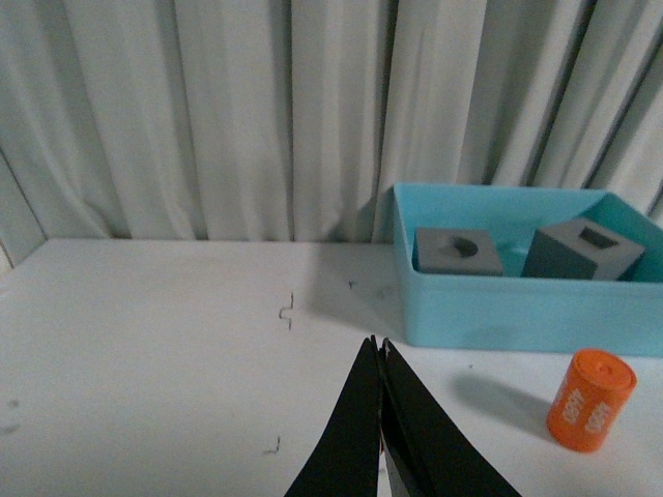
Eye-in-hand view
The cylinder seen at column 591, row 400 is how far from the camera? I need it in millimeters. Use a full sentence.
Along the camera's viewing axis, the cylinder seen at column 591, row 400 is 324 mm out.
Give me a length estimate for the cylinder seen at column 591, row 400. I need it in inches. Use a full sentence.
The span of the cylinder seen at column 591, row 400 along its longest direction is 3.6 in.
